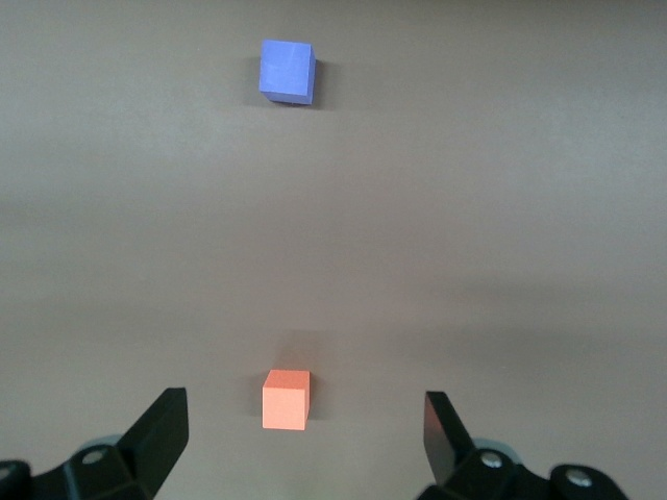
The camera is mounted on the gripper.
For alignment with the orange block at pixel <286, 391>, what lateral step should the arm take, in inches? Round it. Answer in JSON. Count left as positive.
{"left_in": 2}
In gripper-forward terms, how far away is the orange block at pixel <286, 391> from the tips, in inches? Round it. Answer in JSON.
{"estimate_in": 15}
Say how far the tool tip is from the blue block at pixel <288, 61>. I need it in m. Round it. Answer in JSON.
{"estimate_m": 0.44}
